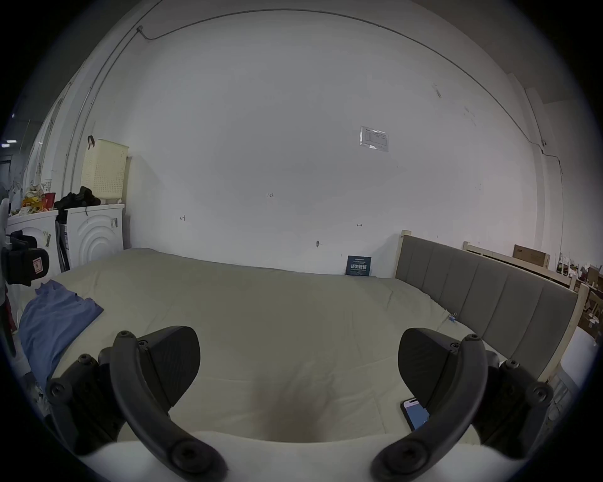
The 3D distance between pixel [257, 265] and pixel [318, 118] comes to 1.083 metres.
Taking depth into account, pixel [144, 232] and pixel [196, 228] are 0.551 metres apart.
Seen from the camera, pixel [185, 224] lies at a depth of 1.098 metres.
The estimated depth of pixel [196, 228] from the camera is 1.106 metres.
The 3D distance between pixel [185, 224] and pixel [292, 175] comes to 0.821 metres.
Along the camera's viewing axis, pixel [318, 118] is 1.019 metres out.
